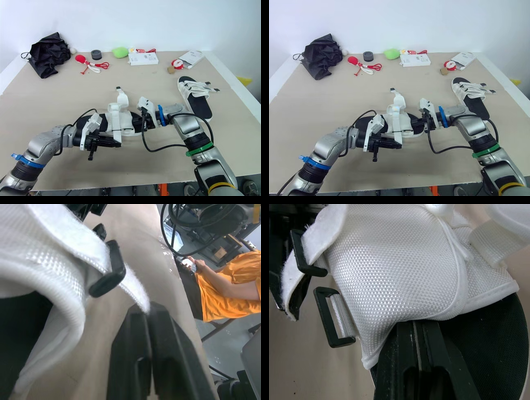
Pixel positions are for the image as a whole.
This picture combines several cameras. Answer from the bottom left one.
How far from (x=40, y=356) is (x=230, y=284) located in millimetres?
1012

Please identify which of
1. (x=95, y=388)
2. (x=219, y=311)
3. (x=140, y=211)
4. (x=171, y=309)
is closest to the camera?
(x=95, y=388)

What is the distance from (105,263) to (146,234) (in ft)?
0.939

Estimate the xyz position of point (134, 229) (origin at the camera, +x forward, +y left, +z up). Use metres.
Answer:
(0.302, -0.007, 0.135)

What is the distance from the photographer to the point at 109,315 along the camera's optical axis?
13.9 centimetres

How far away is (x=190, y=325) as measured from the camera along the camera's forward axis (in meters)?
0.200

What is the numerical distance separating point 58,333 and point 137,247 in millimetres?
220

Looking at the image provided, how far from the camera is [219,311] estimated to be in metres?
0.928

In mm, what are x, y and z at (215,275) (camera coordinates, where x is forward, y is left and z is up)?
(913, -485, 144)

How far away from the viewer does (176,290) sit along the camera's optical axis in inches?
9.33

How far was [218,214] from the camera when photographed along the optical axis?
228 mm

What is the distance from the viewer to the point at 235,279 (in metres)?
0.980

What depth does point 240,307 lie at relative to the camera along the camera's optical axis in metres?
0.893

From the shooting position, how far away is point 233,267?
3.363 feet

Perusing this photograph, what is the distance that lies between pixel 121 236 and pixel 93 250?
20.9 centimetres

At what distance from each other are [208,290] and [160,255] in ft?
2.426

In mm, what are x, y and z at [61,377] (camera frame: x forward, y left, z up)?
(91, 40, -44)

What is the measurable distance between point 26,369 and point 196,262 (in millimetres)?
1032

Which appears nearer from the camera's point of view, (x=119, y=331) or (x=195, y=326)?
(x=119, y=331)

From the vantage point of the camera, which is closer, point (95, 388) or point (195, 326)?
point (95, 388)

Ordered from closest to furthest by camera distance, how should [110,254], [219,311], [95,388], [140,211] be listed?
[110,254] < [95,388] < [140,211] < [219,311]

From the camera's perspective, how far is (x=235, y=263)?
1.044m

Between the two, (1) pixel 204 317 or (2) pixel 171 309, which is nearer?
(2) pixel 171 309
